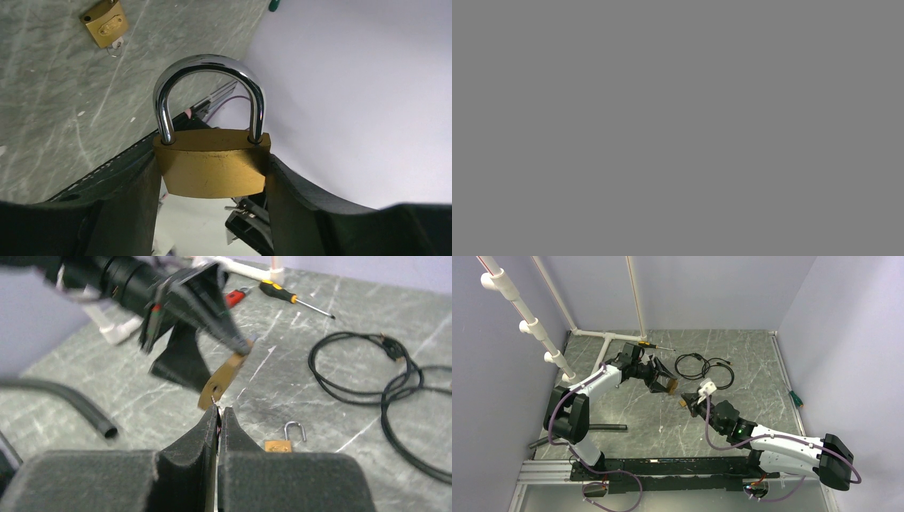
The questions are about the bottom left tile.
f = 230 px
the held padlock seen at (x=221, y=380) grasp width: 0.017 metres.
